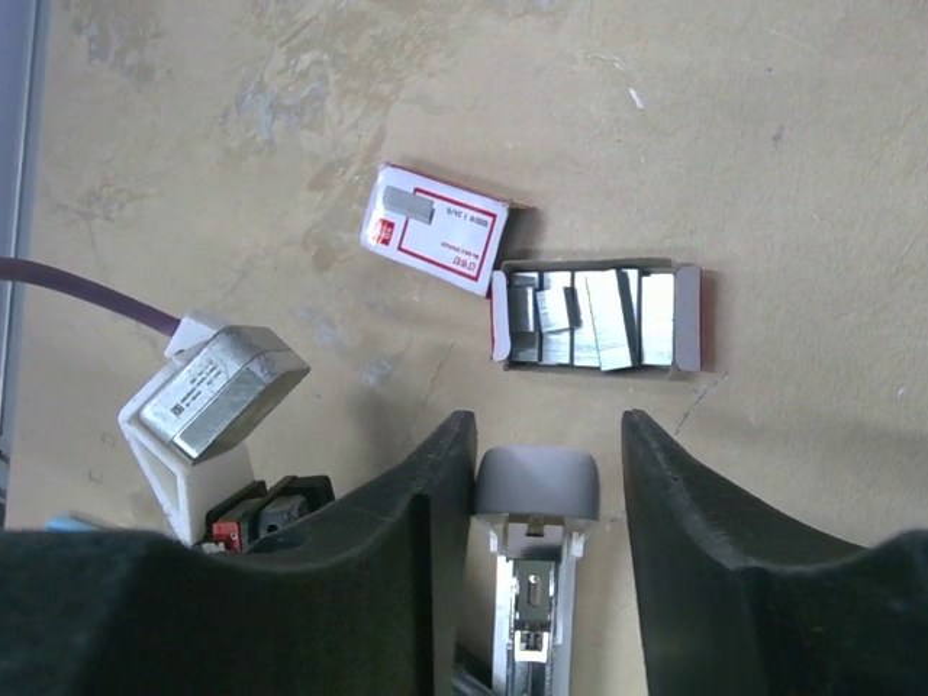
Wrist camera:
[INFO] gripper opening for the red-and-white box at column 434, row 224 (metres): 0.036
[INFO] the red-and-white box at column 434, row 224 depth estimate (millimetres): 251
